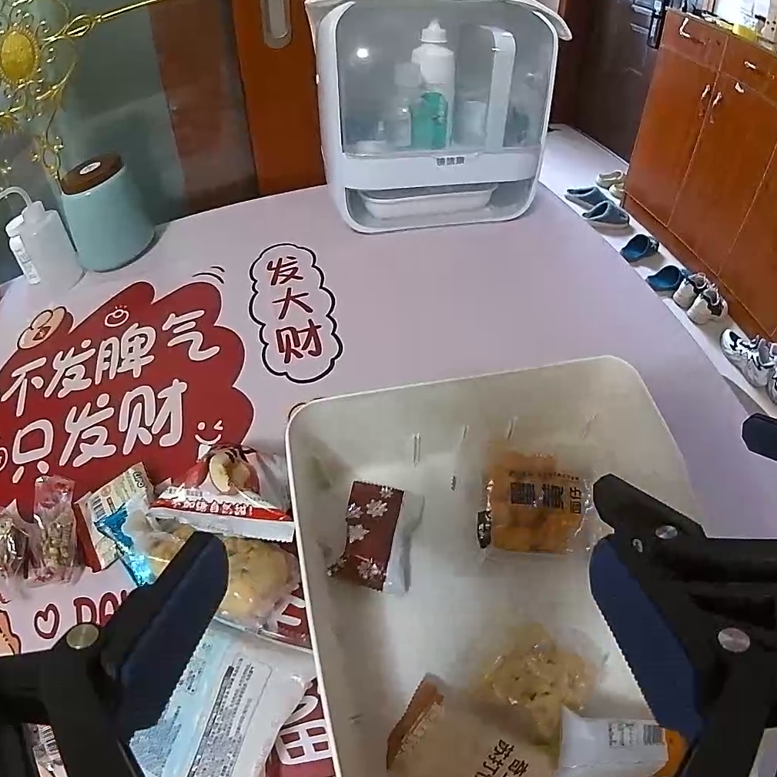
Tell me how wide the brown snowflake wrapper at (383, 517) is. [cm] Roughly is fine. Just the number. 4
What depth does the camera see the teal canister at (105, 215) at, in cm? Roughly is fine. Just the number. 45
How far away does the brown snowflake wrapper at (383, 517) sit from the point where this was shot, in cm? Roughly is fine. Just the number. 32
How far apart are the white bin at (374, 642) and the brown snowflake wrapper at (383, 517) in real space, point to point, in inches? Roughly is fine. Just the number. 3
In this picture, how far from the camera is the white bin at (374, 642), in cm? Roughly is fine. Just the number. 28
